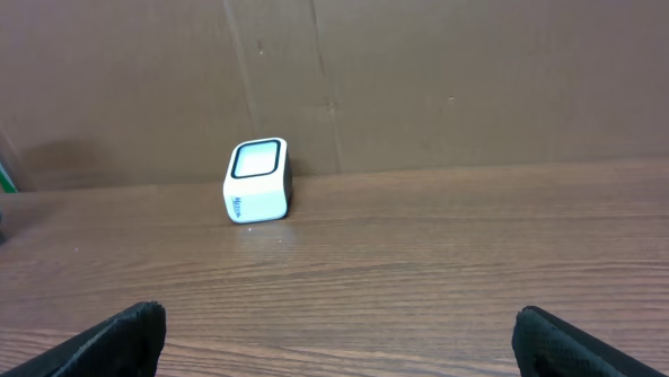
Estimate how far pixel <341, 130> lies from pixel <639, 86> in the physical scene. Report lengths in m.

0.427 meters.

Estimate how far pixel <538, 235> lies from pixel <434, 165> in the physical scene. Report lengths in m.

0.232 meters.

Estimate how far pixel <531, 101> lies from pixel <93, 259> in the physical scene. Report lengths in m.

0.672 meters.

